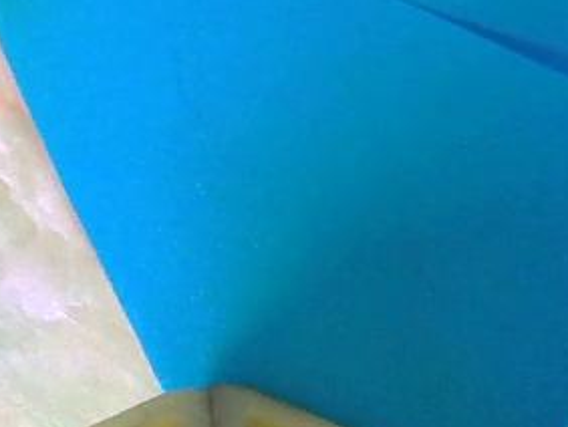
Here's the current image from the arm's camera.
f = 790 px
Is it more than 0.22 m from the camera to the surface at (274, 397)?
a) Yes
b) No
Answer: b) No
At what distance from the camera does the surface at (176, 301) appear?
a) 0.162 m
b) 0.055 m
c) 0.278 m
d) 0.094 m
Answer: d) 0.094 m
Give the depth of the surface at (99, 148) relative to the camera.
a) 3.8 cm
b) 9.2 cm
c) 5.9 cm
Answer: b) 9.2 cm
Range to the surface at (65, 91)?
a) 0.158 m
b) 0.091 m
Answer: b) 0.091 m
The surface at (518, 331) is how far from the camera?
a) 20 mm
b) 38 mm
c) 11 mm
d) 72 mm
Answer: d) 72 mm
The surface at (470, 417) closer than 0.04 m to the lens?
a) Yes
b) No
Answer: b) No
